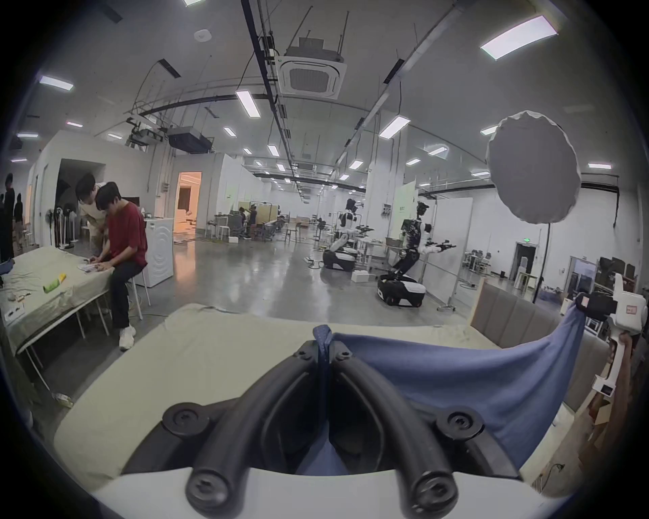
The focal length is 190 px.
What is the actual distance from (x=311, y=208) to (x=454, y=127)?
6526 millimetres

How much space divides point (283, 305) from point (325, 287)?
981 mm

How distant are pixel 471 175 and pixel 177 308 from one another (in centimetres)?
1154.1

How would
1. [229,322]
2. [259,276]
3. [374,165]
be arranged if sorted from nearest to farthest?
[229,322] < [259,276] < [374,165]

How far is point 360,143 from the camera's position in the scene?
21.370 feet

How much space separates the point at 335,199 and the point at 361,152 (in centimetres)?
221.6

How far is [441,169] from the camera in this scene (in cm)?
768.7

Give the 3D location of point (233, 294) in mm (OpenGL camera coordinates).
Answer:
(-1170, -440, -2263)

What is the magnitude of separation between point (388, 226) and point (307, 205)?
345.4 centimetres

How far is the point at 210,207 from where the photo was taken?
599.8 cm

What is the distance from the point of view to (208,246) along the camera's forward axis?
4604 mm

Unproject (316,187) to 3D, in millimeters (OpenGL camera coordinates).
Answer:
(-341, 3077, -7693)

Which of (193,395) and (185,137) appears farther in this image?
(185,137)

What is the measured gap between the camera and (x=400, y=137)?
5527 mm

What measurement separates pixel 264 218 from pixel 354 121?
515.3 cm

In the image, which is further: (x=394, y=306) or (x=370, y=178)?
(x=370, y=178)

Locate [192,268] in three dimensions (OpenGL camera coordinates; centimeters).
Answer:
(-233.5, -13.5, -289.1)

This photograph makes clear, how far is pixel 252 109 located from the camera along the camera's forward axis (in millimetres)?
3360

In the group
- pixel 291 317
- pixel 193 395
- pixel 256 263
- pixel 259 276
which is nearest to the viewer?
pixel 193 395

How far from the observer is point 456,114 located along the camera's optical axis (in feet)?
12.845

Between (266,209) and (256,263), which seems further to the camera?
(266,209)

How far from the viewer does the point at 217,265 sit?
10.803ft

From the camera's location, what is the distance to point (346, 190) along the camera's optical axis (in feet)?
25.115
